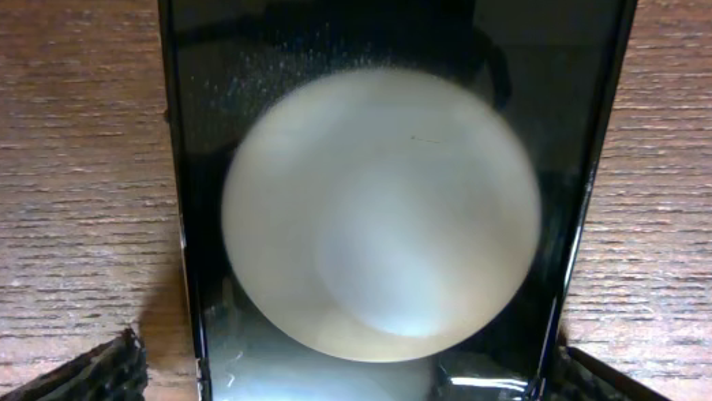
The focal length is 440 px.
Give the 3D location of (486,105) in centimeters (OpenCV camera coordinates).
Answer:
(2.1, -1.5, 7.3)

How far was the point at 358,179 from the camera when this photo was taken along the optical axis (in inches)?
2.82

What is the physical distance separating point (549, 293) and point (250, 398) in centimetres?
6.6

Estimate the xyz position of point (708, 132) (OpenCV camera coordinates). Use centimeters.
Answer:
(6.4, -1.2, 8.0)

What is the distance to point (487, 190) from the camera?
7.3 cm

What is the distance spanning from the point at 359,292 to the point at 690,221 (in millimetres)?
66

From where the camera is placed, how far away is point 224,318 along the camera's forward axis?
0.286ft

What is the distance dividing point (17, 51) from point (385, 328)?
0.082m

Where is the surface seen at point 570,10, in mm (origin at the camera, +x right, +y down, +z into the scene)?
(34, -30, 70)

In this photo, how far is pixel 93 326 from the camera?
9.6 cm

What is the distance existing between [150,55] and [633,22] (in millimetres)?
83

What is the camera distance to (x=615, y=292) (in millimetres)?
90

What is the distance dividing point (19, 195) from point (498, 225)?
0.092 metres

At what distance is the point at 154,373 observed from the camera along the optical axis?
100mm

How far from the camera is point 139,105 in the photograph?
8.1 cm

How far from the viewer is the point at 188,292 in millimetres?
91

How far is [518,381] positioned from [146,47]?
0.319 ft

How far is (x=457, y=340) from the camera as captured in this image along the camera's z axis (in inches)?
3.23
